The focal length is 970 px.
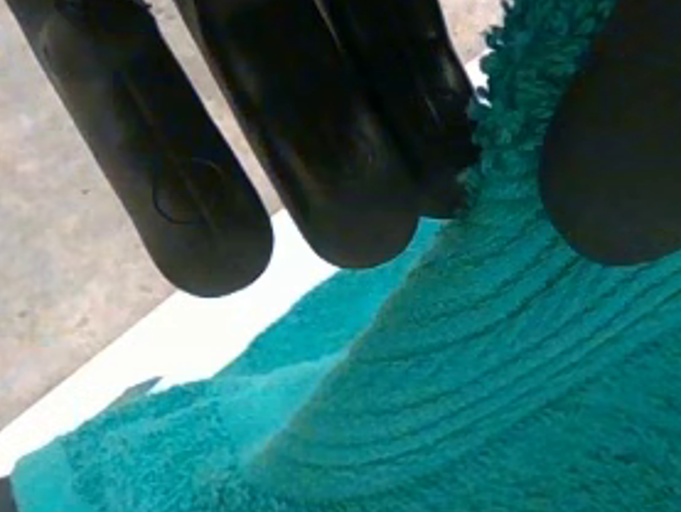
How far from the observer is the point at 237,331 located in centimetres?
50.3

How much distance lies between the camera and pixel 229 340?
50.0 centimetres

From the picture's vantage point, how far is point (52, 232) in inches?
25.16

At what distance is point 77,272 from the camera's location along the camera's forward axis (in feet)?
2.122
